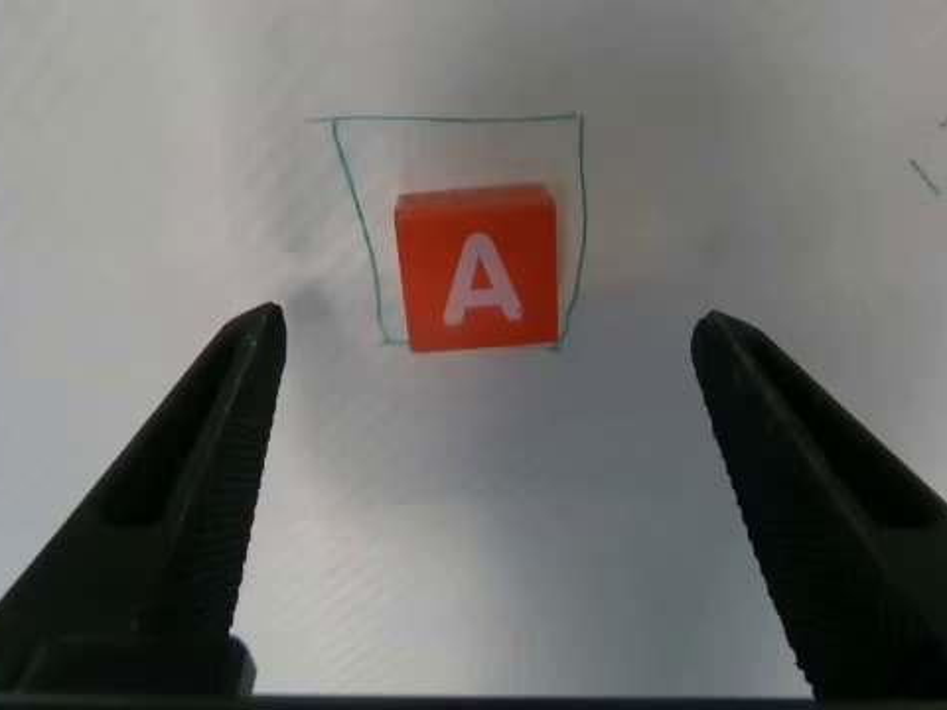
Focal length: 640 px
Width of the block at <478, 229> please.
Something like 1.1 inches.
